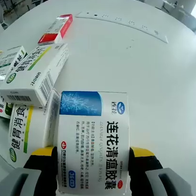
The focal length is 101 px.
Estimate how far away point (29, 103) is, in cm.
9.3
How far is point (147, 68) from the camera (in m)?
0.160
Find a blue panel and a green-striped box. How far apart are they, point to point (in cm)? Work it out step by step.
Blue panel: pixel (80, 103), depth ≈ 10.5 cm
Green-striped box: pixel (22, 130), depth ≈ 9.8 cm
Gap across the image ≈ 8.0 cm
Depth gap = 10.5 − 9.8 = 0.7 cm
Total distance = √(gap across the image² + depth gap²) = √(8.0² + 0.7²) = 8.0 cm
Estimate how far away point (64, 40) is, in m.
0.181
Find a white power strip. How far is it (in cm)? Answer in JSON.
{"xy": [129, 23], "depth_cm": 21.2}
